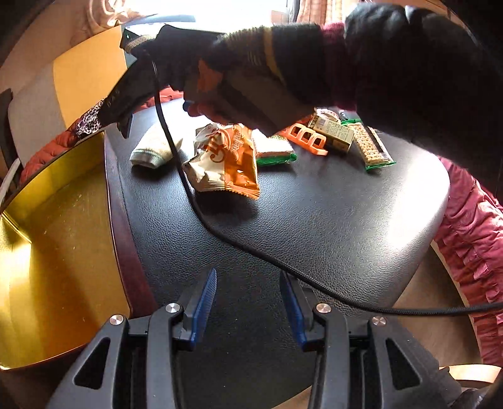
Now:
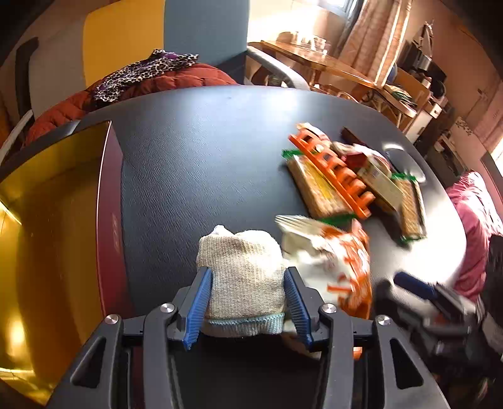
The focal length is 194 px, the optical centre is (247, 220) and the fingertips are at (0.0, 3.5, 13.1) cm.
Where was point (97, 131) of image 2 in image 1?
[93, 141]
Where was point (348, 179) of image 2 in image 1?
[296, 129]
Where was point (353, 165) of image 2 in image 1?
[301, 121]
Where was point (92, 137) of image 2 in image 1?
[89, 146]
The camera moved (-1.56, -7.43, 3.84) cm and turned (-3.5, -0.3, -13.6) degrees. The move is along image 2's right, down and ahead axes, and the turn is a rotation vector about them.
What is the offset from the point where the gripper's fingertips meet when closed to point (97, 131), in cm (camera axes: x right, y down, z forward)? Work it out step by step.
Same point in image 1: (93, 141)
Lens distortion: too large to triangulate
Estimated depth ~ 15.9 cm
Right of the camera ~ -17.7 cm
Down from the camera ~ -10.5 cm
From the fingertips = (right, down, depth) - fingertips = (-17.7, -10.5, 15.9) - (0.0, 3.5, 13.1) = (-17.7, -14.0, 2.8) cm
If I closed now, would that point be between the fingertips? no
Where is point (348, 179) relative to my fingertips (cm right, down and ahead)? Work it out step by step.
Same point in image 1: (296, 129)
Lens distortion: too large to triangulate
Estimated depth ~ 19.4 cm
Right of the camera ~ 11.4 cm
Down from the camera ~ -4.6 cm
From the fingertips = (right, down, depth) - fingertips = (11.4, -4.6, 19.4) - (0.0, 3.5, 13.1) = (11.4, -8.1, 6.3) cm
If I closed now, would that point be between the fingertips? no
